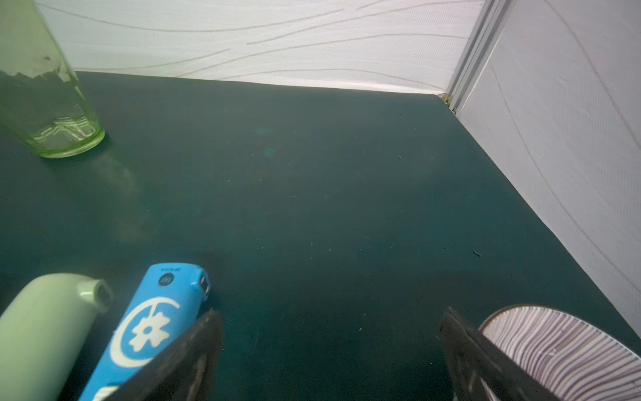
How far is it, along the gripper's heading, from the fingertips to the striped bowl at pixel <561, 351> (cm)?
That'd be 1.3 cm.
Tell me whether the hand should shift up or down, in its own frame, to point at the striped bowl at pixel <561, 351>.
Move the gripper down.
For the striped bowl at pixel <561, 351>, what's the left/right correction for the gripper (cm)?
12.8 cm right.
